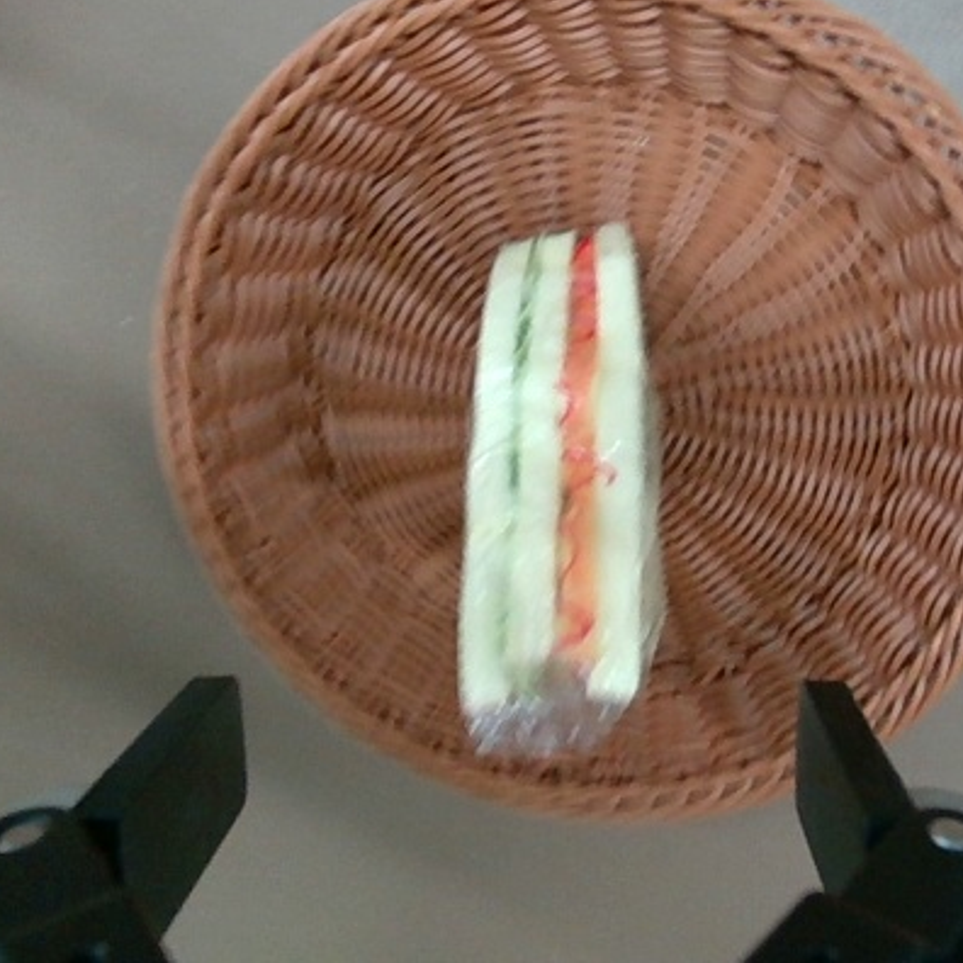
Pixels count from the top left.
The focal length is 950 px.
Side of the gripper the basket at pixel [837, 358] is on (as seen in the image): right
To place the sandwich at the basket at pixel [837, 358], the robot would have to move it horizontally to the right in the image.
